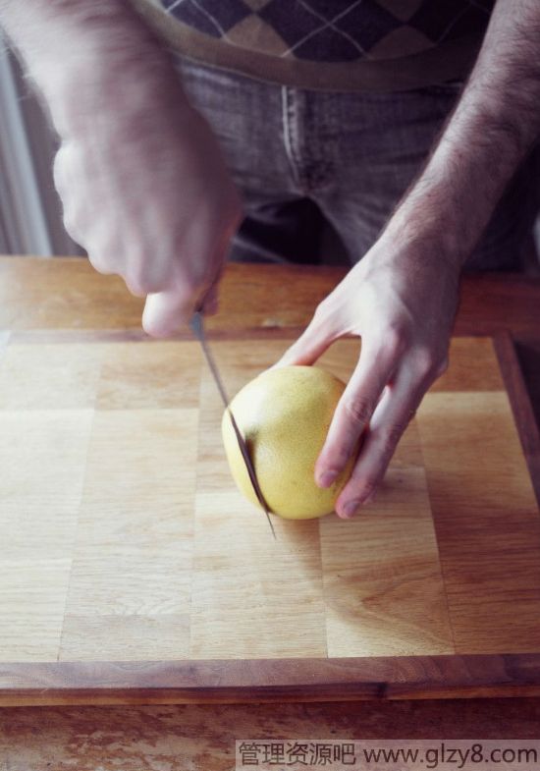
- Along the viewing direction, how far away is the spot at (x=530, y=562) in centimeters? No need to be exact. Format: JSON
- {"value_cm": 76}
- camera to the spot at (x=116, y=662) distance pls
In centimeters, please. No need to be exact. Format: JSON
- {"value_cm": 70}
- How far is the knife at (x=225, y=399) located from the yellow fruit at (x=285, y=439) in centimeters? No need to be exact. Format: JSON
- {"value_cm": 6}
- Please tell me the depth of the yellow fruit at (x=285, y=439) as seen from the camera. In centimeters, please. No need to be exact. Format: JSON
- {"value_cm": 74}
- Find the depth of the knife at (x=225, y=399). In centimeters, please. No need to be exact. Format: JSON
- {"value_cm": 77}
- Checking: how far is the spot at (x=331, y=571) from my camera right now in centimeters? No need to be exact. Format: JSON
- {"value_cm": 75}
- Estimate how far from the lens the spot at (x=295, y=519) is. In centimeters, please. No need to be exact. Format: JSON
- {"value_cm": 78}
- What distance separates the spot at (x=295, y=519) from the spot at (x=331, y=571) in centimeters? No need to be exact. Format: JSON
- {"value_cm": 5}
